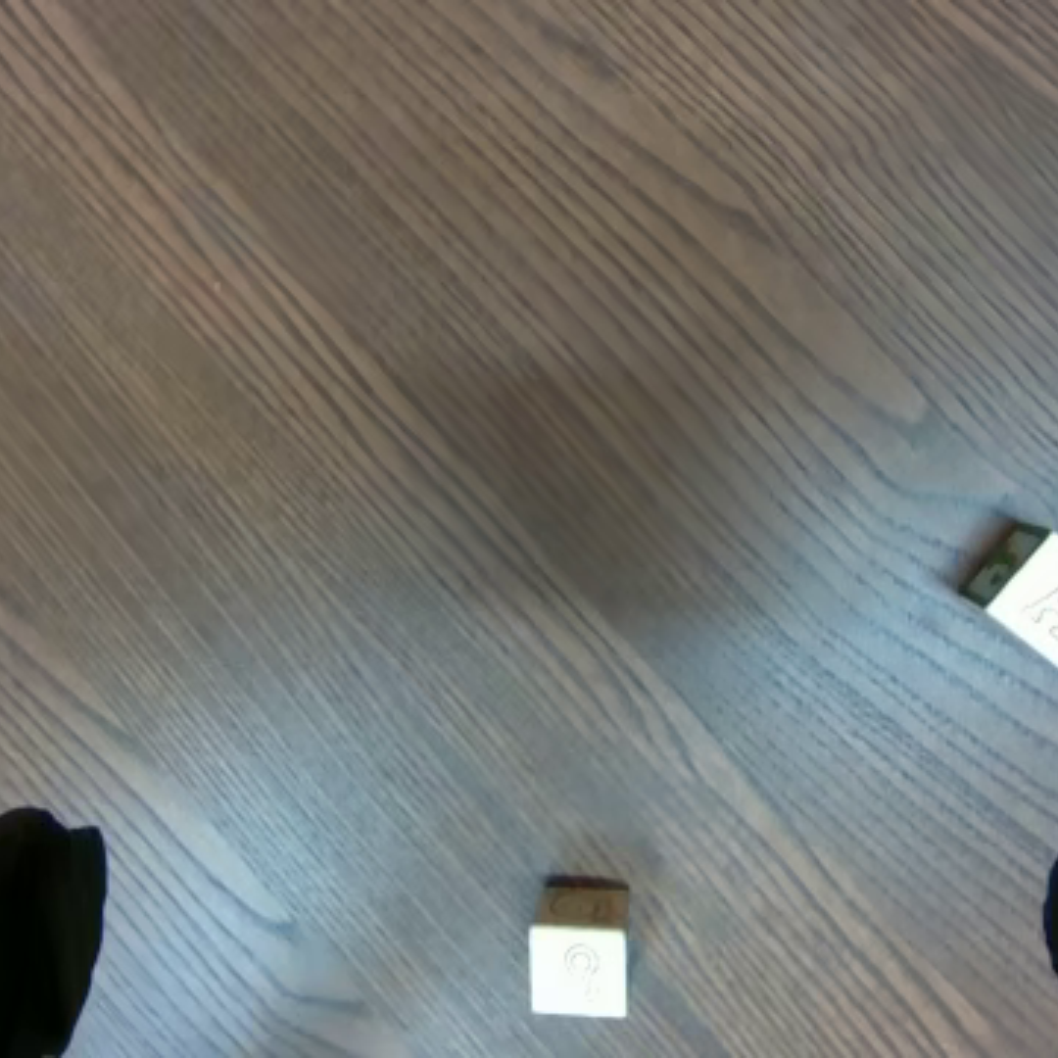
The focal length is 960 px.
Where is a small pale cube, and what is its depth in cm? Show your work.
Position in the image: (577, 936)
Edge pixels: (530, 952), (624, 952)
Size in the image = 624 - 530 = 94 px
Actual size: about 3.0 cm
Depth = focal length * actual size / size in the image = 960 * 3.0 / 94 = 30.6 cm
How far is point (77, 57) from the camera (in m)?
0.334
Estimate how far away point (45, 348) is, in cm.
34.5
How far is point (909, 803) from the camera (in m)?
0.314
